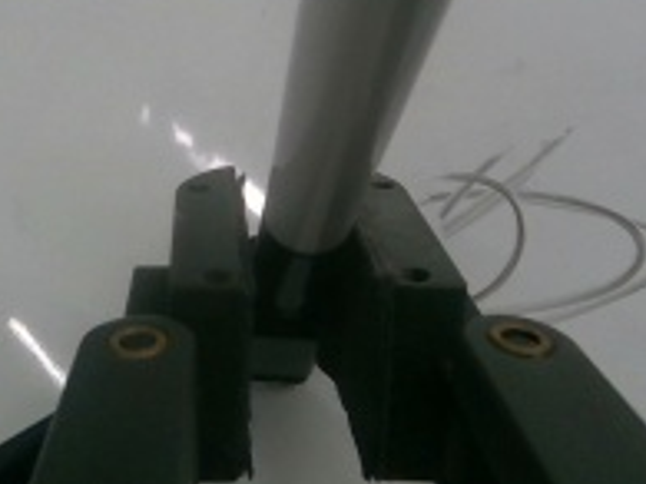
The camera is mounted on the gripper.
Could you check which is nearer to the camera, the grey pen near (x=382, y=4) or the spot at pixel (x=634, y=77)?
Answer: the grey pen near (x=382, y=4)
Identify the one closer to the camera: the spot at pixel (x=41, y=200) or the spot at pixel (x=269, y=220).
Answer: the spot at pixel (x=269, y=220)
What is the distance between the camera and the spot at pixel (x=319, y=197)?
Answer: 8.0 cm
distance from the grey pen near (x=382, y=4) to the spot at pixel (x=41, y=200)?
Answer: 10.0 cm
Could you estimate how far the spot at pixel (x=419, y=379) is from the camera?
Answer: 7.9 cm
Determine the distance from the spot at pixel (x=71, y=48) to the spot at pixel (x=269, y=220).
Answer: 8.4 cm
